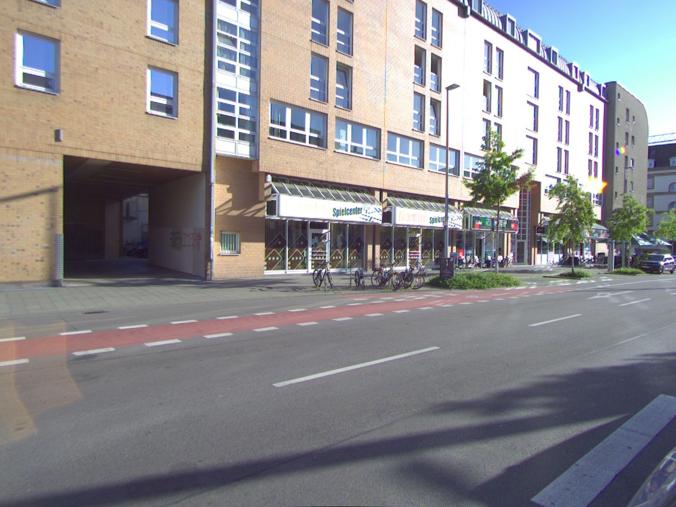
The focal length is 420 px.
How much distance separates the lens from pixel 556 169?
125 ft

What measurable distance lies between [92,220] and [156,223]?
9669 mm

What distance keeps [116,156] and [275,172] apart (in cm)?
688

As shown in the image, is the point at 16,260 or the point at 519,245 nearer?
the point at 16,260

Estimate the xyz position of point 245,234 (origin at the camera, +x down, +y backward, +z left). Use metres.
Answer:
(-0.84, -19.25, 4.22)

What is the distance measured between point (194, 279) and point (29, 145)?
6.96 m

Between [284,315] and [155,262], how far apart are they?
15.6 meters

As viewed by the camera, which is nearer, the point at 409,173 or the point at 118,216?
the point at 409,173

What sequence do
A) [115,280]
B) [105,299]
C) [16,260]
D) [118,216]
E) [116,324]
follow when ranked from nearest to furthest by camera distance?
[116,324]
[105,299]
[16,260]
[115,280]
[118,216]

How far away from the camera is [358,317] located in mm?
9507

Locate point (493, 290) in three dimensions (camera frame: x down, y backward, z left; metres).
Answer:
(1.42, -16.95, -6.30)

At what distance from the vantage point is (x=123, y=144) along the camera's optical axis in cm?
1531

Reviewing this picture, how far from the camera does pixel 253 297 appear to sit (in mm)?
13459

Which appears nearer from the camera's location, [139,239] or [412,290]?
[412,290]

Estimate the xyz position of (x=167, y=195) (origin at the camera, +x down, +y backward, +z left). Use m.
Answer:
(-2.80, -21.26, 8.63)

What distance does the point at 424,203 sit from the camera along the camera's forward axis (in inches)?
1056

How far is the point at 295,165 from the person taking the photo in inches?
789

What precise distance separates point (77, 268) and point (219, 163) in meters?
8.18

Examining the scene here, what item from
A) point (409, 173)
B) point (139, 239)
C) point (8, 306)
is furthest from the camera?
point (139, 239)

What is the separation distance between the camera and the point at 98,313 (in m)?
9.94

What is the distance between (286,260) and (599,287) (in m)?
14.3

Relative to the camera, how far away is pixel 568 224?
26926 mm

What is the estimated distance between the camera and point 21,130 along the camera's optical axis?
44.0 ft
